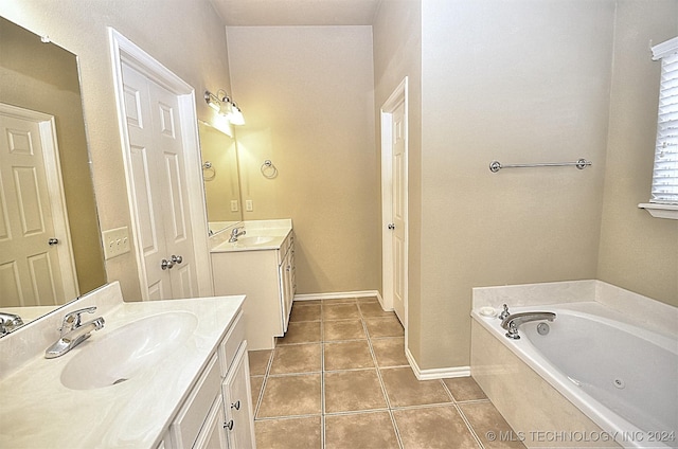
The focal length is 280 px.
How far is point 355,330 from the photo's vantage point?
2.67 meters

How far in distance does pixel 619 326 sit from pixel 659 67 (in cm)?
145

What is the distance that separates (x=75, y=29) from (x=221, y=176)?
5.23ft

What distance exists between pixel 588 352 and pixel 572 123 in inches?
55.9

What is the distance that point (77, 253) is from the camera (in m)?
1.06

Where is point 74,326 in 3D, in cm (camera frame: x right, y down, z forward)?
(-89, 34, 95)

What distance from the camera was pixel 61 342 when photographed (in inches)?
35.2

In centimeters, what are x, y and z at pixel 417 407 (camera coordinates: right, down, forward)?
(48, 111, 173)

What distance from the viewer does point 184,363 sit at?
2.65 ft

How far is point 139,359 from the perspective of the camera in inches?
41.2

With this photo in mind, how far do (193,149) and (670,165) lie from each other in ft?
9.55

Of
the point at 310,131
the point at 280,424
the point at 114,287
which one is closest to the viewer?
the point at 114,287

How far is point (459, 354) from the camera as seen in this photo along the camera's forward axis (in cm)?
196

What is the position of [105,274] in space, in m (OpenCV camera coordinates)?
(-0.99, 0.21, 1.20)

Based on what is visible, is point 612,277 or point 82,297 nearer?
point 82,297

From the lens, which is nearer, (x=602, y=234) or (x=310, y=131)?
(x=602, y=234)

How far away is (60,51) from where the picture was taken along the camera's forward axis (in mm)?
1021

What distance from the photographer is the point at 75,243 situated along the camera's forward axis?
1.06 metres

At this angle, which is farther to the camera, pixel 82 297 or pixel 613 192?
pixel 613 192

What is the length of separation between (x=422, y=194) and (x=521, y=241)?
0.76 meters

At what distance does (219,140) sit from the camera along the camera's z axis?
8.67 feet

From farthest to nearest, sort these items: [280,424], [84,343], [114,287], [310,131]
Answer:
1. [310,131]
2. [280,424]
3. [114,287]
4. [84,343]

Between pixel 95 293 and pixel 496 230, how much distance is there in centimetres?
213
